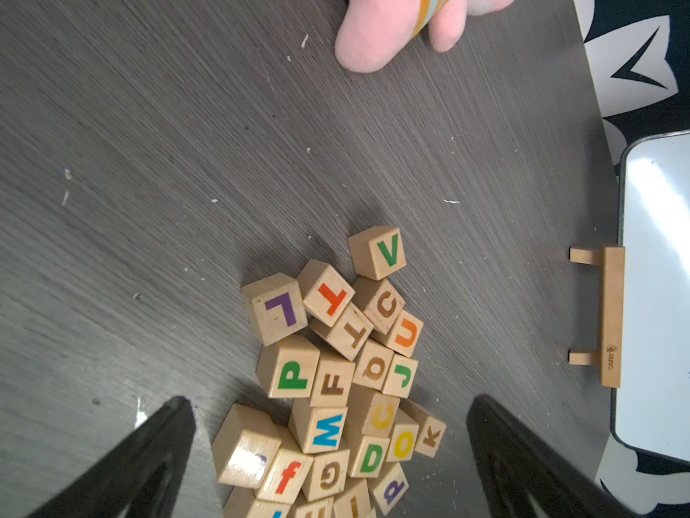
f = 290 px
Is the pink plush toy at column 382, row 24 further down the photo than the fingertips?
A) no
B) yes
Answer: A)
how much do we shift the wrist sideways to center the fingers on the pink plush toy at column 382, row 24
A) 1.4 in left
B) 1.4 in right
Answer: B)
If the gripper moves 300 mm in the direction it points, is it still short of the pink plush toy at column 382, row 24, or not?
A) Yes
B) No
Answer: B)
